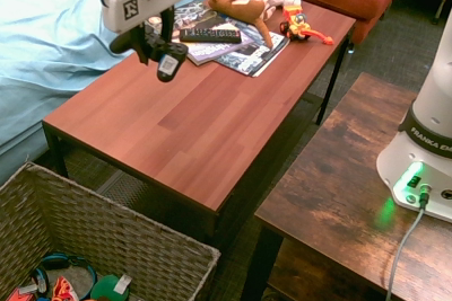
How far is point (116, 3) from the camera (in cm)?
70.4
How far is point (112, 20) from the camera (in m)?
0.723
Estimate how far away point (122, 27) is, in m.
0.737
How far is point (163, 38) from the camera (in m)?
0.869
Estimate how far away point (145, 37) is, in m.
0.804
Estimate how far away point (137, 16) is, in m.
0.752
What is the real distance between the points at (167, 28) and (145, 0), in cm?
10.0
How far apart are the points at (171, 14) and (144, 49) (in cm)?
8.5
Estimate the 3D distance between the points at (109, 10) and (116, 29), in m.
0.033
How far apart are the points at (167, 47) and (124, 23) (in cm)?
15.0
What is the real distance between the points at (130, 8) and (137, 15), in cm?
2.2
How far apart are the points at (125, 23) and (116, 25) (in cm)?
1.9
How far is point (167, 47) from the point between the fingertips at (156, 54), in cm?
2.6
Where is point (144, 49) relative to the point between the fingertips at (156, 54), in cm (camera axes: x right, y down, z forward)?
-1.6, 0.2, -5.4
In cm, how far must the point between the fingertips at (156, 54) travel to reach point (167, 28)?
5.8
